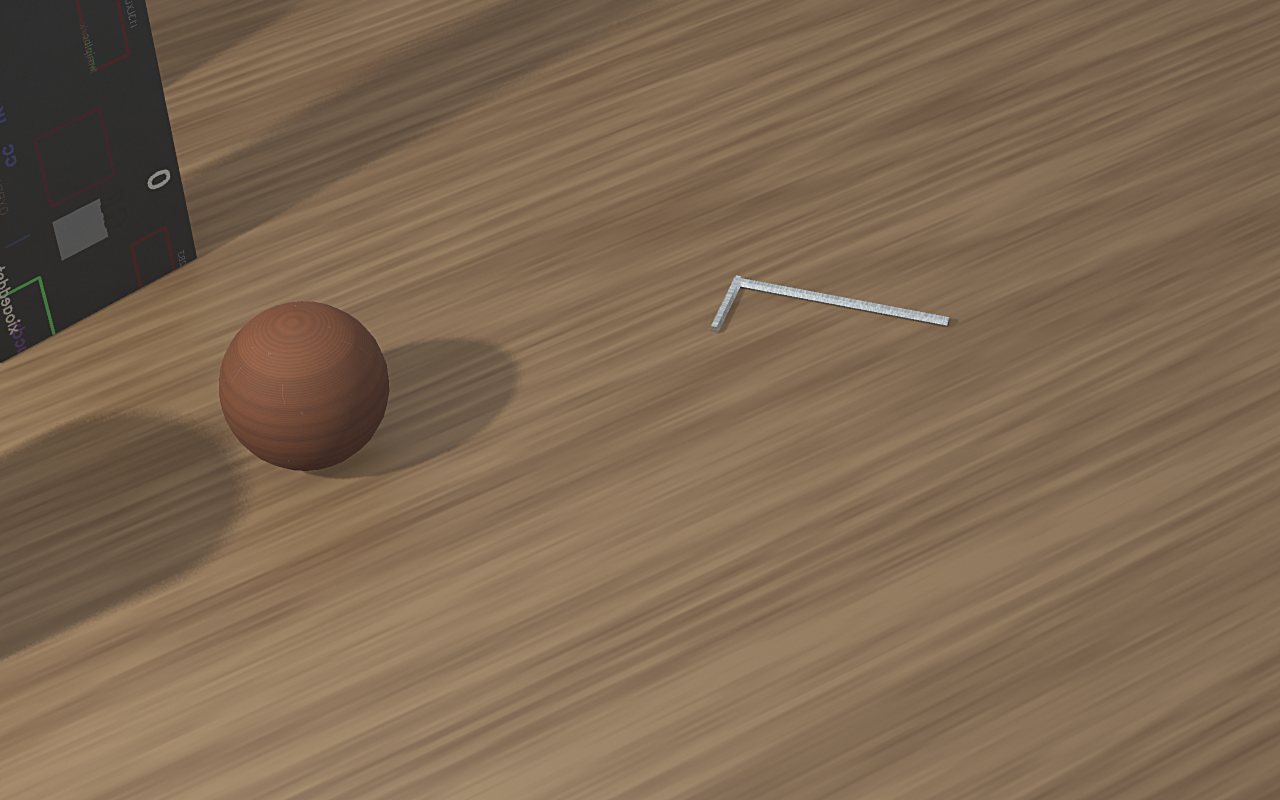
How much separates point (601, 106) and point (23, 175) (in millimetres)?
243

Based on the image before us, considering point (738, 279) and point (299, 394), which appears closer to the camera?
point (299, 394)

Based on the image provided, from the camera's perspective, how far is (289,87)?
3.369ft

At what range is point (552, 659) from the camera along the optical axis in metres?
0.793

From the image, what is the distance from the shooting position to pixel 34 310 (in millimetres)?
905

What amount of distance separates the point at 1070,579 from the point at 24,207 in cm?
37.9

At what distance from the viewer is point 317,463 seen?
2.753ft

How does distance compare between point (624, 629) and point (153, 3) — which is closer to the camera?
point (624, 629)

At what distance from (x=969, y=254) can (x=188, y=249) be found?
0.289m

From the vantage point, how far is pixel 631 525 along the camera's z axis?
835mm

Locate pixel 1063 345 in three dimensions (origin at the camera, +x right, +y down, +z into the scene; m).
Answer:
(0.149, -0.019, 0.893)

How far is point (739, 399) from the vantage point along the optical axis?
0.878 metres

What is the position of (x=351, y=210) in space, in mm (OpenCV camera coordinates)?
(-110, -72, 965)

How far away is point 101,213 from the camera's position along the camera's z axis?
904mm

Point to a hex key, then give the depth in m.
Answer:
(822, 299), 0.913 m

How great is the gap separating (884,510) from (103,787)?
0.266 meters

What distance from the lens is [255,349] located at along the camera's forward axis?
827 millimetres

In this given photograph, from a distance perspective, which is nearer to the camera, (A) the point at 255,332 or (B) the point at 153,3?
(A) the point at 255,332
